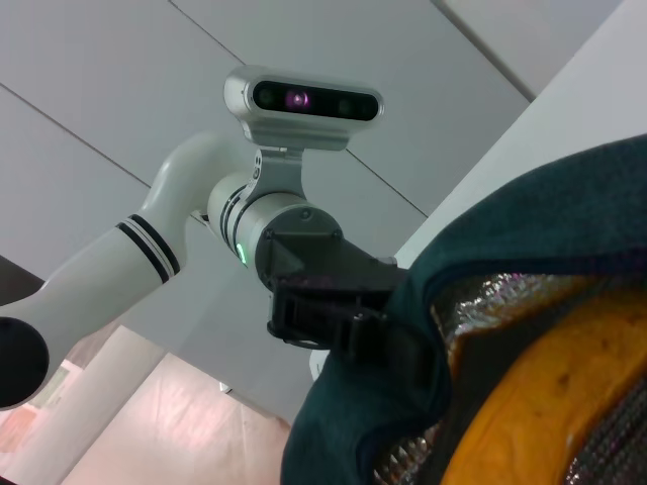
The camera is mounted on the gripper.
**Question:** Which has the lower depth value, the spot at column 610, row 36 or the spot at column 132, row 357?
**Answer:** The spot at column 610, row 36.

**Question:** Give the depth of the spot at column 55, row 424 relative to the camera.
**Answer:** About 4.07 m.

**Question:** how far is the spot at column 227, row 18 from the spot at column 132, row 357 in real life
**Answer:** About 2.96 m.

**Question:** Give an estimate of the distance between the spot at column 16, row 166 and the spot at column 610, row 36.
**Answer:** About 1.24 m.

**Question:** Camera distance of the spot at column 227, row 18?
**Answer:** About 1.30 m.

**Question:** Next, the distance between the spot at column 60, row 136 and the spot at column 55, row 424.
**Answer:** About 3.28 m.

